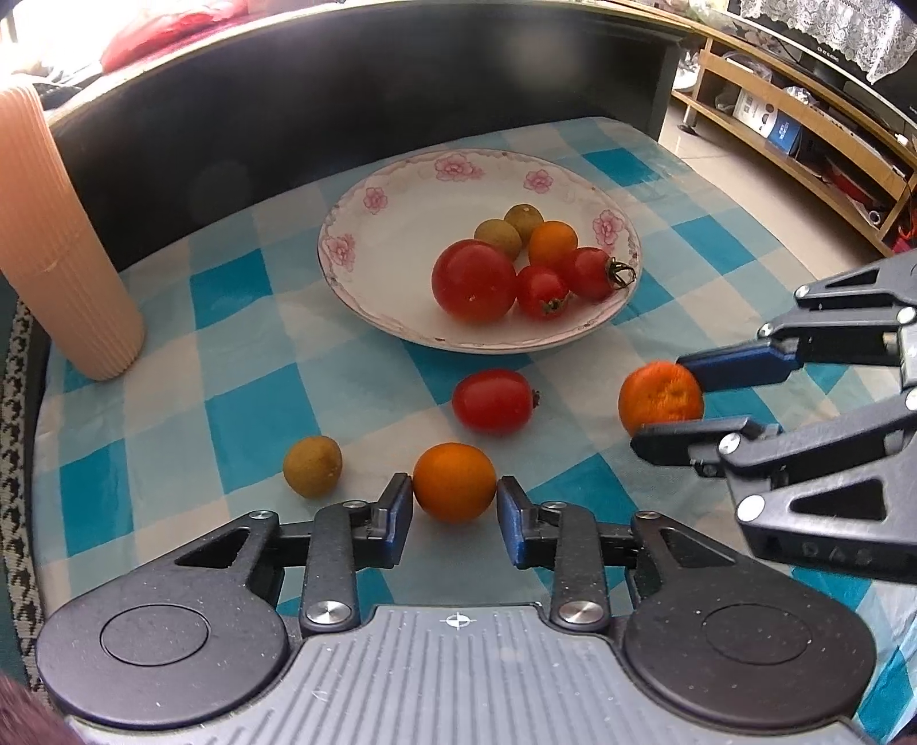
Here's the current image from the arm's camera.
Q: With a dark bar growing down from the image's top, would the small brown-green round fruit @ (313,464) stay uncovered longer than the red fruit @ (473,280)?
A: yes
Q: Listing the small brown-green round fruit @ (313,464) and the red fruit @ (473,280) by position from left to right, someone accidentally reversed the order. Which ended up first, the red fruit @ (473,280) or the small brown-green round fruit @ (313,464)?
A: the red fruit
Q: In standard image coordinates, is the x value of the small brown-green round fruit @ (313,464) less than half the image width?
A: yes
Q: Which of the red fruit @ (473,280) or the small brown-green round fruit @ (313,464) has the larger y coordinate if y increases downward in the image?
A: the small brown-green round fruit
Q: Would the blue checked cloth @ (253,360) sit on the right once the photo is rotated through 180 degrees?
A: yes
